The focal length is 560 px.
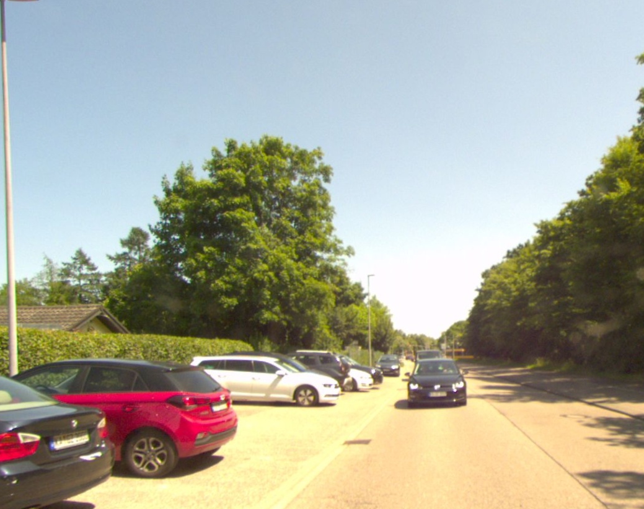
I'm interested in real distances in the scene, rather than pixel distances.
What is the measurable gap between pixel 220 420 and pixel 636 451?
20.6ft

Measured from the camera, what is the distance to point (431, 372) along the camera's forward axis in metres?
18.8

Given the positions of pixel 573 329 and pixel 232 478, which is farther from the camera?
pixel 573 329

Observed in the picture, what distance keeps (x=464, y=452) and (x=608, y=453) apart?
222cm

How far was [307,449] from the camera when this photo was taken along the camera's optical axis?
400 inches

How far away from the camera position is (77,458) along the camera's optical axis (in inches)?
222

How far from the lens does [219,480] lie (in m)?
7.86

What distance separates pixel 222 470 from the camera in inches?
330

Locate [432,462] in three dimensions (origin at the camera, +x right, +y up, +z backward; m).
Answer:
(1.71, -3.20, -8.26)

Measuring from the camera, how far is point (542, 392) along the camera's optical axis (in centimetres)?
1947

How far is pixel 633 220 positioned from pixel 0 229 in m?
21.9

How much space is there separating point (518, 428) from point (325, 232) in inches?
1037

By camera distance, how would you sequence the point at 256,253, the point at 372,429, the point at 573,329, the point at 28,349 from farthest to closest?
the point at 573,329 → the point at 256,253 → the point at 28,349 → the point at 372,429

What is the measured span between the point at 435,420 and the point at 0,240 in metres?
9.61

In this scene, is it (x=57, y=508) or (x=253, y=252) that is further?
(x=253, y=252)

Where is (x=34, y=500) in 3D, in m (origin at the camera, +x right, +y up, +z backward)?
(-2.27, -2.02, -4.96)

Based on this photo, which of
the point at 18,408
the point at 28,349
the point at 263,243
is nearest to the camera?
the point at 18,408

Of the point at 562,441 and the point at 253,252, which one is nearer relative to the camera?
the point at 562,441

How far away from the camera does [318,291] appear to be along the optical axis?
33015 millimetres

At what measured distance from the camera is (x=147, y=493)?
716 centimetres

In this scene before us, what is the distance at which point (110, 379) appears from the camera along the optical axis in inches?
311

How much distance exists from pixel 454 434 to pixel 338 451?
87.1 inches

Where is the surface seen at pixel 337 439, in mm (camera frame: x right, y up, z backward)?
(348, -3737, -11267)
